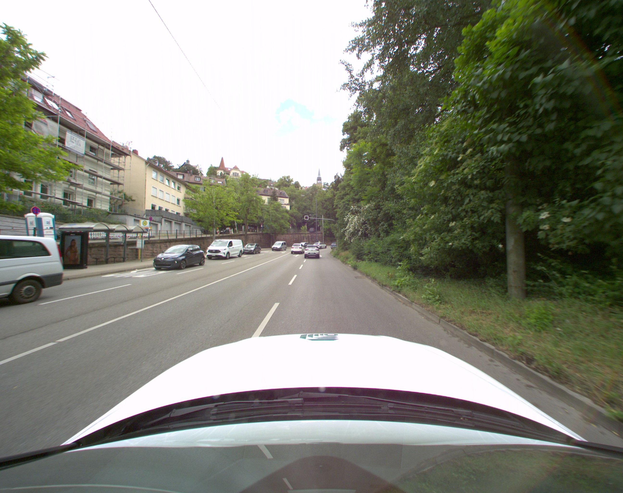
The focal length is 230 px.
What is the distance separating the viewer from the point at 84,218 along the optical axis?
80.9ft

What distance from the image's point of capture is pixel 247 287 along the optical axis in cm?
875

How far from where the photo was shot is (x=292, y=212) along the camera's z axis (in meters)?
78.6

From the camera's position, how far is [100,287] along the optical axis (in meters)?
8.79

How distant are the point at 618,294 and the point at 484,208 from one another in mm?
2157

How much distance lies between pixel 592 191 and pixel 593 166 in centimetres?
32

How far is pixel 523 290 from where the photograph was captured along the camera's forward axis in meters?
4.75

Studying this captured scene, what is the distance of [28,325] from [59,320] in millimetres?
443

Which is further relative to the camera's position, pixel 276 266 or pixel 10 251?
pixel 276 266

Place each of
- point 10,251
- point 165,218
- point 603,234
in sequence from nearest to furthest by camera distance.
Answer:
point 603,234 < point 10,251 < point 165,218

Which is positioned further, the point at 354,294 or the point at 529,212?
the point at 354,294

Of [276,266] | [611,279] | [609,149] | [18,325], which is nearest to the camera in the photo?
[609,149]

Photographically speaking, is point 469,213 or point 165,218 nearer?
point 469,213

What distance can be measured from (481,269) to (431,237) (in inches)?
74.3

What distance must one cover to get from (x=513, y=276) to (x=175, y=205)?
52.2 meters

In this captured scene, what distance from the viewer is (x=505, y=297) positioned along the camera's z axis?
4631 mm

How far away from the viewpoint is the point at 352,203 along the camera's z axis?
21.2 metres

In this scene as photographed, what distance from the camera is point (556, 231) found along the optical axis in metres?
3.60

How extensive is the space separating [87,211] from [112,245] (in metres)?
12.5

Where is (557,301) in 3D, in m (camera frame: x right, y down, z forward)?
(3.74, 0.85, 3.61)

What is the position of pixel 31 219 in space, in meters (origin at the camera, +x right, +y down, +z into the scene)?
(-22.20, -1.98, 18.19)

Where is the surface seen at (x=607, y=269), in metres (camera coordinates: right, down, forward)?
(4.13, 0.33, 3.31)

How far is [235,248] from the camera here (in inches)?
983
